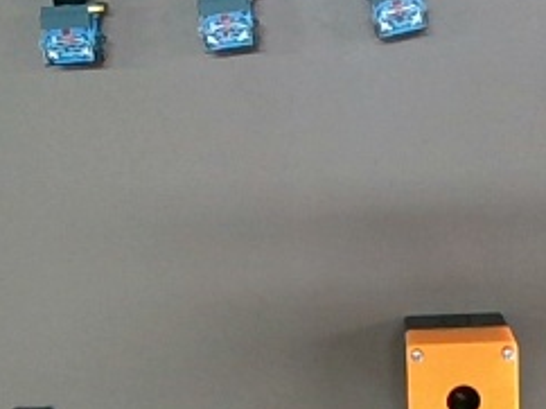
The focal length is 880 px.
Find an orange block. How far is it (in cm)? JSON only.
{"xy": [461, 358], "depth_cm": 56.3}
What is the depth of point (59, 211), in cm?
61.8
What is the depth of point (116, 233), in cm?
62.0
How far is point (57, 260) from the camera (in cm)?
62.2
